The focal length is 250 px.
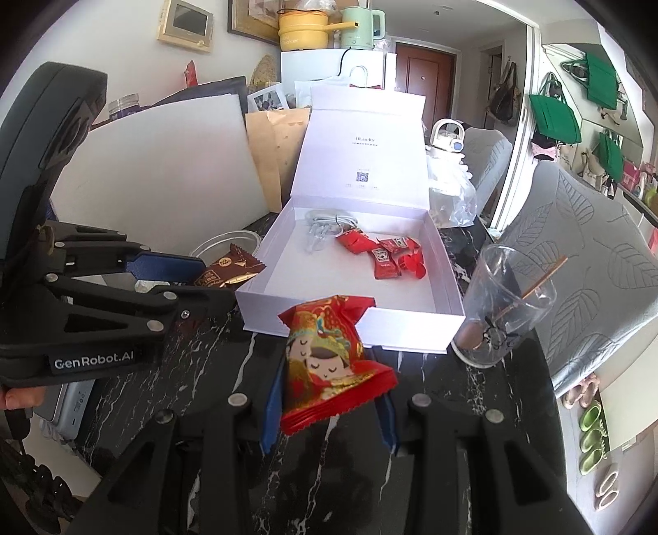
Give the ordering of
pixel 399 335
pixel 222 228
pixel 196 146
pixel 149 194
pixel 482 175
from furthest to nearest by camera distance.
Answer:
pixel 482 175 > pixel 222 228 > pixel 196 146 > pixel 149 194 > pixel 399 335

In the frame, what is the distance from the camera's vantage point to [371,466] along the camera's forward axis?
16.6 cm

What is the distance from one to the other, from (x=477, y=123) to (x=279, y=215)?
3.372m

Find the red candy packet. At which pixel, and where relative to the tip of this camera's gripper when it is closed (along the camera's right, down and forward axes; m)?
(329,362), offset (0.000, -0.006, -0.033)

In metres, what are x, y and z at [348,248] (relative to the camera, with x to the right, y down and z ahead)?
(0.030, -0.052, 0.359)

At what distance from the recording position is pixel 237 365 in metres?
0.235

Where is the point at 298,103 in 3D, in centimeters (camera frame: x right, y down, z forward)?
(-8.6, -54.8, 61.6)

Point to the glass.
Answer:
(506,305)

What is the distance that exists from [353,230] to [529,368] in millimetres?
303

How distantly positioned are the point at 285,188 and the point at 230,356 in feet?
1.051

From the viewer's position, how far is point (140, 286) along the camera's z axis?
0.280 m

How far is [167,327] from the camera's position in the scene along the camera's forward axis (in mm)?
89

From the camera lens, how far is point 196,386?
213mm

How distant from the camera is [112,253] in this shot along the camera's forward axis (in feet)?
0.364

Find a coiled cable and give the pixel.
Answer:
(325, 226)

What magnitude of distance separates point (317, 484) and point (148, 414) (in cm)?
17.5

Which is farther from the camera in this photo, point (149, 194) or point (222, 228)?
point (222, 228)

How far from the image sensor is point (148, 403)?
189 mm

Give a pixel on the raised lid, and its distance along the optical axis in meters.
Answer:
(362, 144), 0.398 meters

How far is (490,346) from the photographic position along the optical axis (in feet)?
0.647

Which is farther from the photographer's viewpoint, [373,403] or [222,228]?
[222,228]
